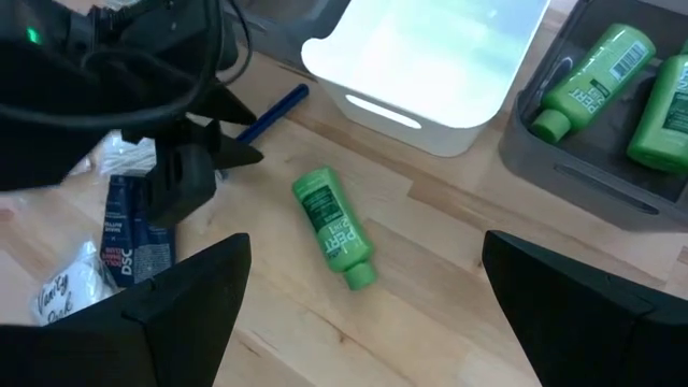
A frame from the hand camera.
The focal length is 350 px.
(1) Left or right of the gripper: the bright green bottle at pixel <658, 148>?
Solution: right
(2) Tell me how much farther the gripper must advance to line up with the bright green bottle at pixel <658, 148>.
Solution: 133 millimetres
